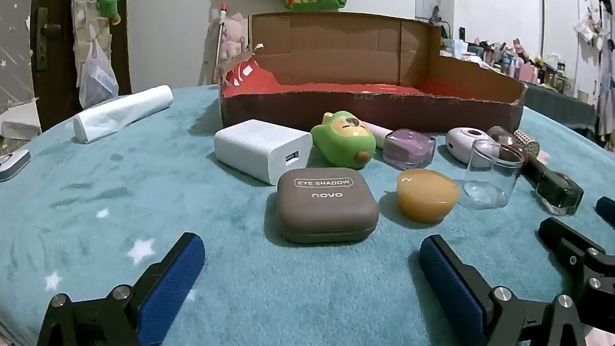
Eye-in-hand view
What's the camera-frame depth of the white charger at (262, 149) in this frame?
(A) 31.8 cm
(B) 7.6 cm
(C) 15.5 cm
C
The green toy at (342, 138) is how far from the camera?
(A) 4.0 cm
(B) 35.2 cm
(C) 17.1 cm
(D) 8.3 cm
C
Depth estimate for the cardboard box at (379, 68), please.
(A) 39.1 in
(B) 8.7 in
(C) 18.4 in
C
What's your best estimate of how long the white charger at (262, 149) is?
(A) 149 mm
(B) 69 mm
B
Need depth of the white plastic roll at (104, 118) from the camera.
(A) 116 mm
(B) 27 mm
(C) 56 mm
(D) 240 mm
D
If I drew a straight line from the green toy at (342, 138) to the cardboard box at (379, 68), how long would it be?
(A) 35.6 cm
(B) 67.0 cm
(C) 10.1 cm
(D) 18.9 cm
A
